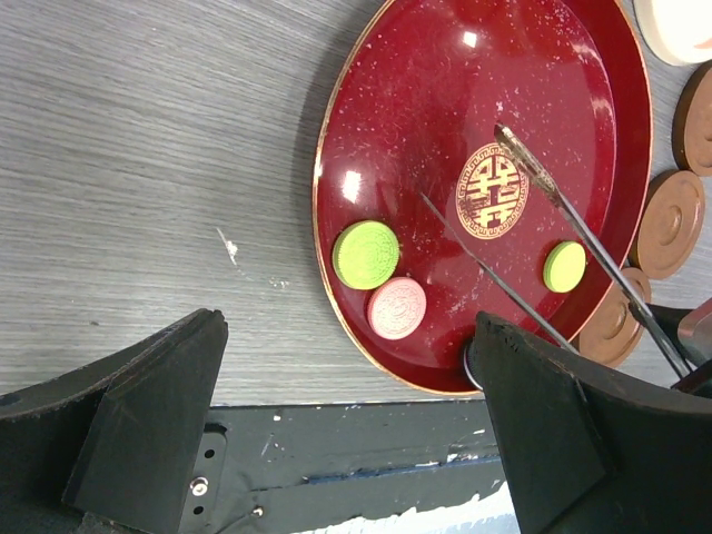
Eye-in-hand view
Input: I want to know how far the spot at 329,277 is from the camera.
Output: 261 millimeters
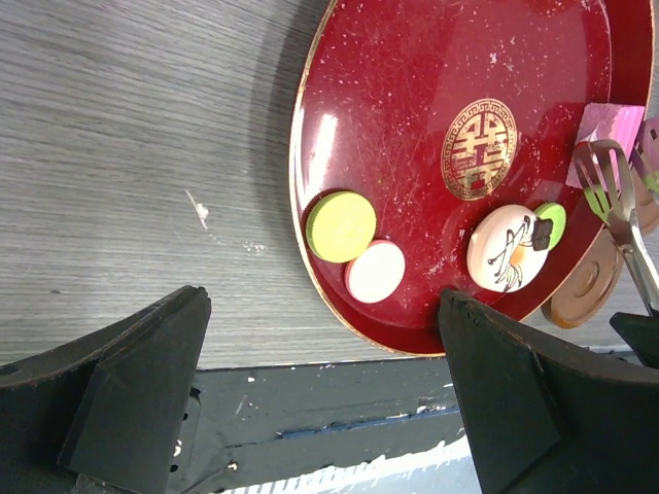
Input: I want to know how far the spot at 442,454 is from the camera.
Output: 405 millimeters
